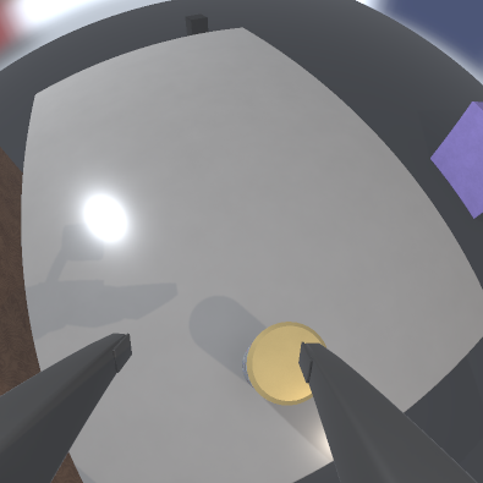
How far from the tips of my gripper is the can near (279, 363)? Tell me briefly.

I estimate 8.9 centimeters.

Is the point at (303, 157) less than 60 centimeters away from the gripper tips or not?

yep

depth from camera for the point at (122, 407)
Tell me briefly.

Roughly 28.9 centimeters from the viewpoint.

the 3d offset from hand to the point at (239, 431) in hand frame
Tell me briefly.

Shift 1.2 centimeters to the right, 17.7 centimeters down and 12.5 centimeters forward.

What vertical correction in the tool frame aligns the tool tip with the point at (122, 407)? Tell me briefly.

About 15.9 centimeters down.

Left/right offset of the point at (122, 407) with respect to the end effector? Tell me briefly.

Around 13.1 centimeters to the left.

